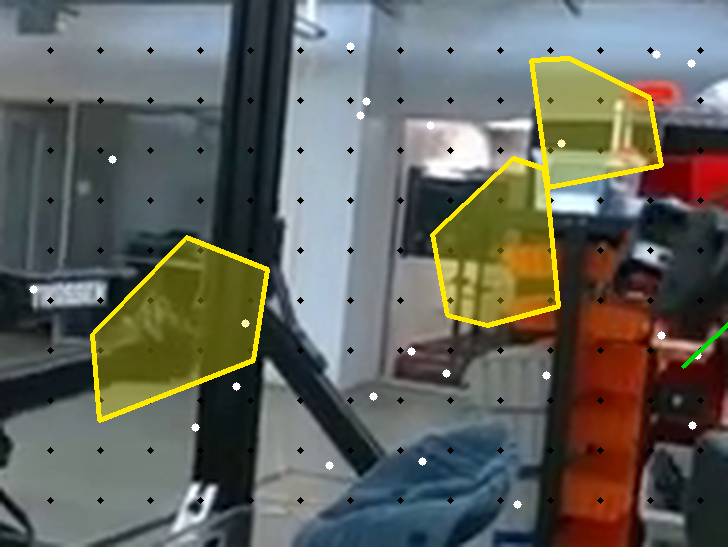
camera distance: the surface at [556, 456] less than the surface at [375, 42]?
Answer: yep
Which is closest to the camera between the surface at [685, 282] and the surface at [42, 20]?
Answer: the surface at [685, 282]
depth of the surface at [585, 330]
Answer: 9.2 feet
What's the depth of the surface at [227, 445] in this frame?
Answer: 2.7 feet
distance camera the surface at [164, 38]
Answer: 16.3 feet
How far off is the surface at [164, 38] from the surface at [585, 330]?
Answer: 9.2 feet
